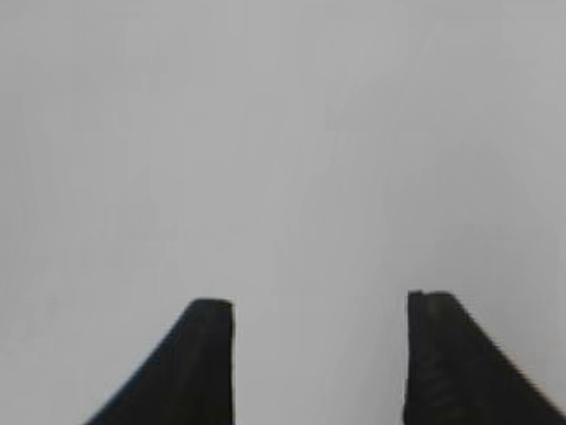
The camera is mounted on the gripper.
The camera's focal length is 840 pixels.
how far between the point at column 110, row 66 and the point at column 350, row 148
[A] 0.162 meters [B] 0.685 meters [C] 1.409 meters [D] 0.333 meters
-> A
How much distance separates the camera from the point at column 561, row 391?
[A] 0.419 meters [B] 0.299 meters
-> A
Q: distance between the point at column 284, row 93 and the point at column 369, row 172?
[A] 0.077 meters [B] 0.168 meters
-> A
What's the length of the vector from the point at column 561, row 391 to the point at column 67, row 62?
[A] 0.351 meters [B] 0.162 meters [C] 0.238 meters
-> A
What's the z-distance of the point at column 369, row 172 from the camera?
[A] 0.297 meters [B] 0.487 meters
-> B
